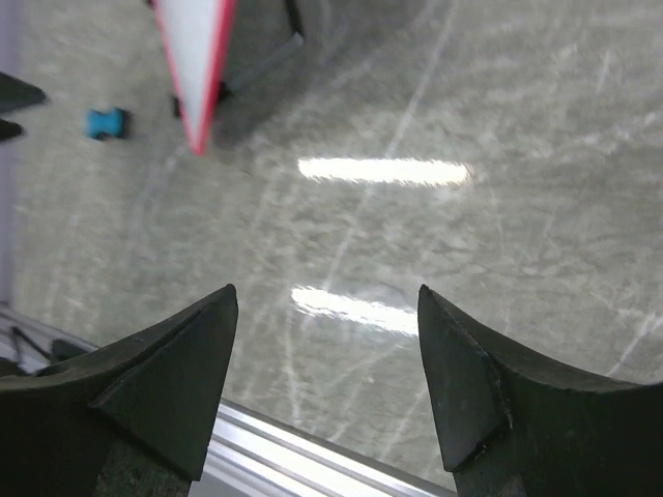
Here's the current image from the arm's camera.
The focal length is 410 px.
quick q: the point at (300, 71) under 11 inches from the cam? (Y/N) N
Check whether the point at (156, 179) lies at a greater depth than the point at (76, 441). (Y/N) Y
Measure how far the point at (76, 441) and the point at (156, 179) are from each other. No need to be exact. 19 inches
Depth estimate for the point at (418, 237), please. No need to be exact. 14 inches
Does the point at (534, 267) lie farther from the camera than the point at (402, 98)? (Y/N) N
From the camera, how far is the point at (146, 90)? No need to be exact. 20 inches
